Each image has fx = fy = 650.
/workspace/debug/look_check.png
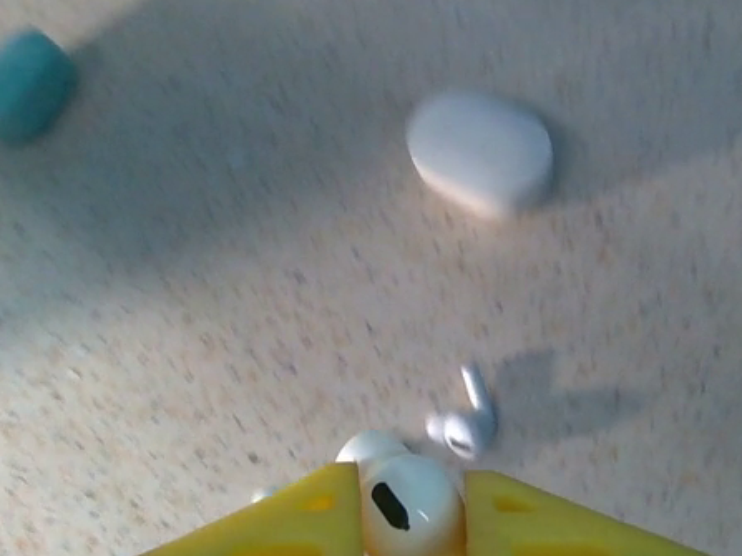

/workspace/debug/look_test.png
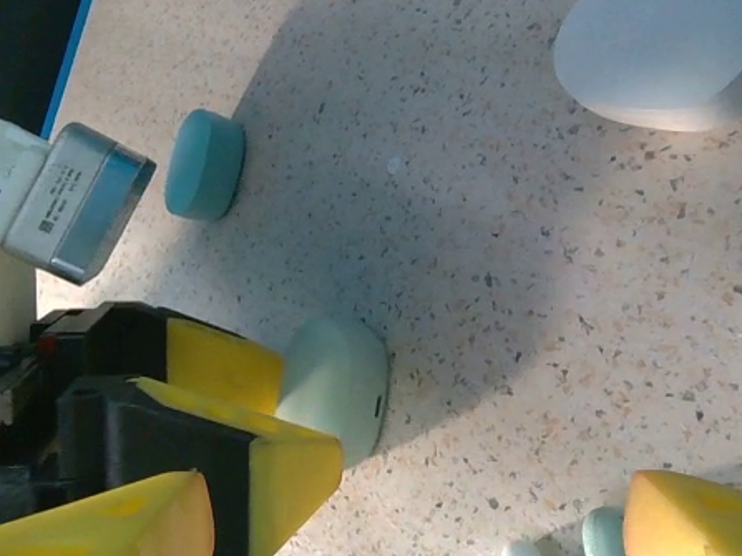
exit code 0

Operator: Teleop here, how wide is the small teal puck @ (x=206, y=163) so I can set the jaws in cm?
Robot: 4.1 centimetres
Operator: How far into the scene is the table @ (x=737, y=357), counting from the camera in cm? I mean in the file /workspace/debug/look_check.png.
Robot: 22.4 centimetres
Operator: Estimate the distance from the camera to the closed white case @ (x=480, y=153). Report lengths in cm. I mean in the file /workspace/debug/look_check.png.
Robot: 24.7 centimetres
